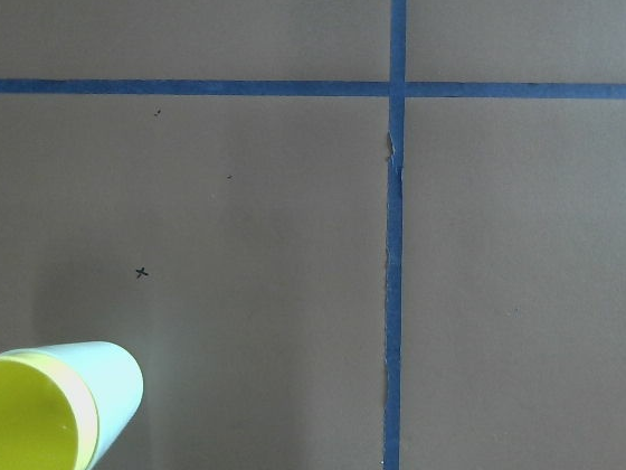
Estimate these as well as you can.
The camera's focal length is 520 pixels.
Question: Now find how far the spot at (x=115, y=290) is from the spot at (x=394, y=119).
A: 5.4 in B: 8.4 in C: 3.5 in
Answer: B

Question: Now find how far the spot at (x=252, y=312) is from the spot at (x=330, y=445).
A: 2.0 in B: 3.8 in C: 0.6 in D: 1.1 in
Answer: B

Question: Now find how far the spot at (x=3, y=389) is from the spot at (x=491, y=319).
A: 6.6 in B: 11.1 in
Answer: B

Question: What's the distance to the spot at (x=115, y=290) from the camera position?
A: 13.4 in B: 6.9 in
Answer: A

Question: what is distance of the spot at (x=411, y=378) to the camera
A: 7.2 in B: 23.2 in C: 12.9 in
Answer: C

Question: Depth to the spot at (x=491, y=319), please.
A: 21.5 in B: 7.7 in C: 12.9 in
Answer: C

Question: Which one is more distant from the lens: the spot at (x=252, y=312) or the spot at (x=3, y=389)?
A: the spot at (x=252, y=312) B: the spot at (x=3, y=389)
Answer: A

